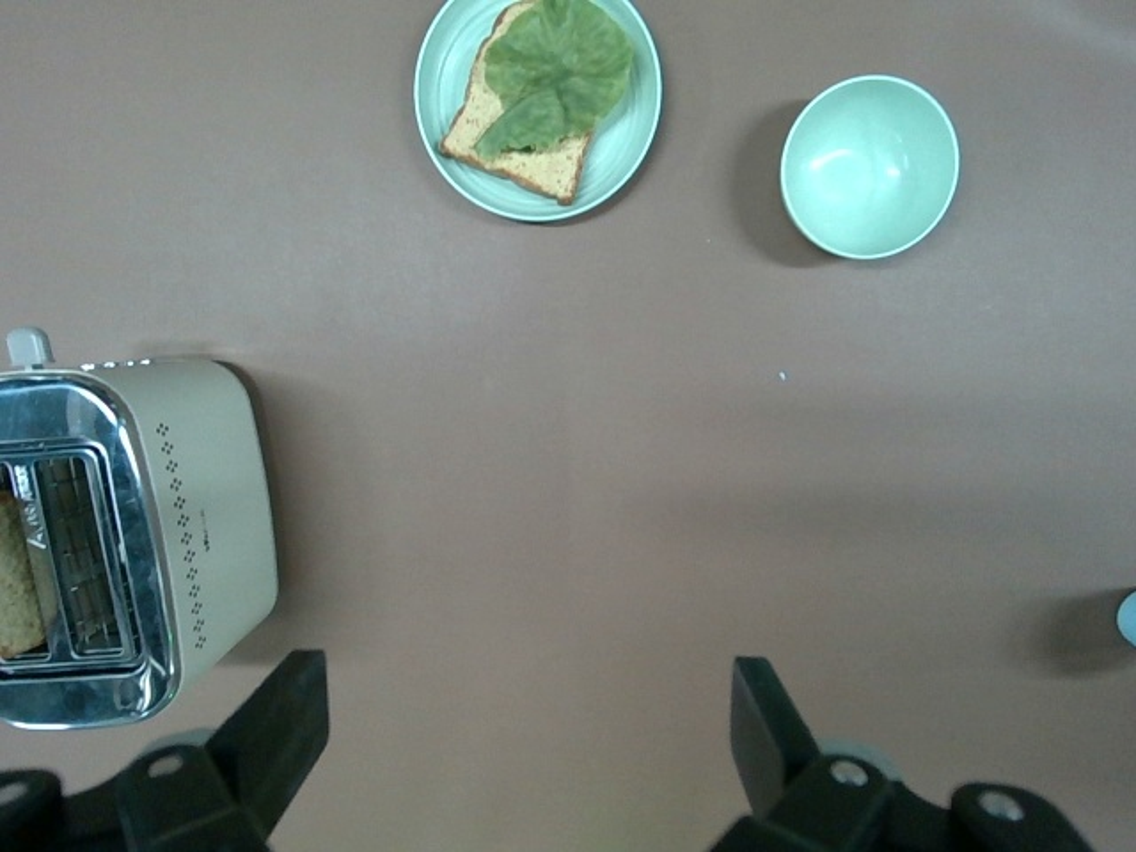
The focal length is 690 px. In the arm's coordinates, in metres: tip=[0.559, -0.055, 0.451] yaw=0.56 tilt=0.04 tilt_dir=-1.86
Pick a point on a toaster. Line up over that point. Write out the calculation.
Toaster: pixel (139, 549)
Spot straight below the gripper: (578, 444)
Gap right in the image ≈ -0.291 m
Gap up in the image ≈ -0.042 m
Image right, in the arm's axes = (cos(yaw), sin(yaw)) = (cos(0.56), sin(0.56)) = (0.847, 0.531)
Image up, in the arm's axes = (-sin(yaw), cos(yaw)) = (-0.531, 0.847)
Move = gap right × image right + gap up × image up = -0.291 × (0.847, 0.531) + (-0.042) × (-0.531, 0.847) = (-0.224, -0.190) m
New position = tip + move = (0.559, -0.055) + (-0.224, -0.190) = (0.335, -0.245) m
Length of the move = √((-0.224)² + (-0.190)²) = 0.294 m
Lined up to begin with (within 0.02 m)? 0.294 ≥ 0.02, so no
